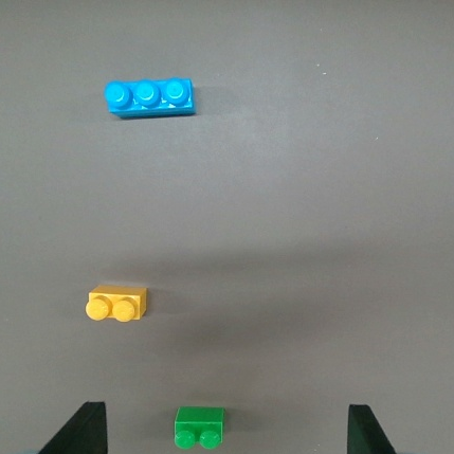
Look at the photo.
**Tell me whether the block at (147, 97) is left or right of the end effector.**
Left

**What move in the gripper's own frame would carry the fingertips to the green brick? Use centimetres.**
Left: 6.8 cm; down: 18.6 cm; forward: 35.7 cm

**Looking at the wrist camera feed, what's the up/down separation between the block at (147, 97) and the gripper's pointing line? Use centimetres.**
Up: 21.2 cm

**how far in front of the tool tip is the block at (147, 97), along the approach
Use centimetres.**
30.2 cm

